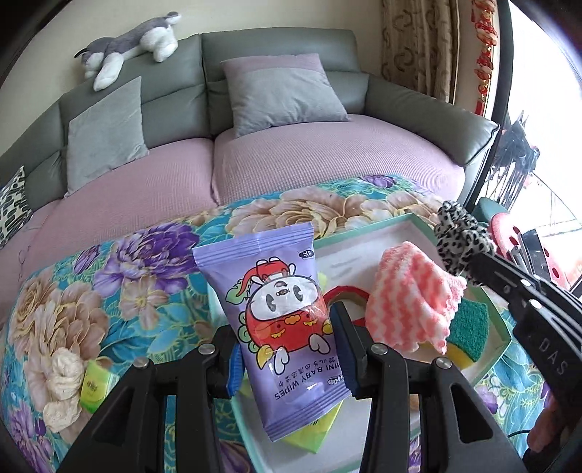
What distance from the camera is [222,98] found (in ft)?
2.346

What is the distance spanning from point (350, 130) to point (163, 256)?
62.5 cm

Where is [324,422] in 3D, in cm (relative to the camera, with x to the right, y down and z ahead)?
(2.8, 13.7, 13.9)

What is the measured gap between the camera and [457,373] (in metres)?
0.055

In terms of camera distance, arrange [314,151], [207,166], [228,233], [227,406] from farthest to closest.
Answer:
[207,166] → [314,151] → [228,233] → [227,406]

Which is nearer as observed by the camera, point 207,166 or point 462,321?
point 462,321

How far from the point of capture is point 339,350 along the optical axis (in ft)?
0.301

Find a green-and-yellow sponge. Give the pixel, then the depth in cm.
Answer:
[467,329], 16.7 cm

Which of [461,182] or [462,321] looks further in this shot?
[461,182]

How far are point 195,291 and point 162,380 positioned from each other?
0.206 metres

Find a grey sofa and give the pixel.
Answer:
(276,51)

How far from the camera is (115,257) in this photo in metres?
0.297

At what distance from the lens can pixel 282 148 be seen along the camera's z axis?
20.64 inches

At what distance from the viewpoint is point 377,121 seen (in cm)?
74.6

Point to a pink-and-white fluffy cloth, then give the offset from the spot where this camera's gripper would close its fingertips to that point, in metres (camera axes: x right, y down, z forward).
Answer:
(411, 295), offset (0.107, 0.005, 0.043)

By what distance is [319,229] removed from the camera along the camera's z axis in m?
0.320

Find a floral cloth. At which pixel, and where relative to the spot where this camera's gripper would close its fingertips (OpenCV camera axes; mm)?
[120, 291], offset (-246, 25, 123)

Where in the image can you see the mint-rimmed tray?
[504,340]

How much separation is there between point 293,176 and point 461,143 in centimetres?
63.6

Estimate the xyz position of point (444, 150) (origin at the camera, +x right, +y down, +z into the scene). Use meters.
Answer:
(0.544, -0.354, 0.591)

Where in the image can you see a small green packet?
(96, 388)

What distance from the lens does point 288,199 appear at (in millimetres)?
375

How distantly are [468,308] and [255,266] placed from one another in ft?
0.768
